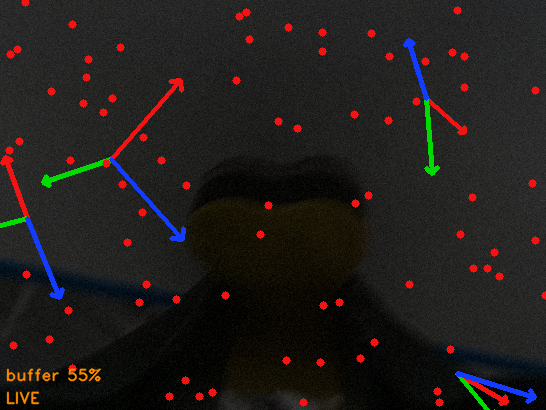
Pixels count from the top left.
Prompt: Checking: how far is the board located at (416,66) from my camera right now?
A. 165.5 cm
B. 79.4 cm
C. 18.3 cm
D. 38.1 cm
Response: C.

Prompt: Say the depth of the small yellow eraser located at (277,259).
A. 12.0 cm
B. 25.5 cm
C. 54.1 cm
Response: A.

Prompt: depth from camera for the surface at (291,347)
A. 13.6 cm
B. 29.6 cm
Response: A.

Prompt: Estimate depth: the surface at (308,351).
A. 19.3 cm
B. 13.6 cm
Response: B.

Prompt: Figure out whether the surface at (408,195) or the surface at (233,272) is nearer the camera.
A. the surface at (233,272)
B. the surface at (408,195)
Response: A.

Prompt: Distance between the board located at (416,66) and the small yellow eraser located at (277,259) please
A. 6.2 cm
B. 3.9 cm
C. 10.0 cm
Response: C.

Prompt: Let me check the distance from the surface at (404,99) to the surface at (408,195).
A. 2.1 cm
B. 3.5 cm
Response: B.

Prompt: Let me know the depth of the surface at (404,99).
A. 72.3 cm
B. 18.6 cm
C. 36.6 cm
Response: B.

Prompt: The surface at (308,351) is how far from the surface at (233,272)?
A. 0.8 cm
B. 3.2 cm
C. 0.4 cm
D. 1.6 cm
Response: B.

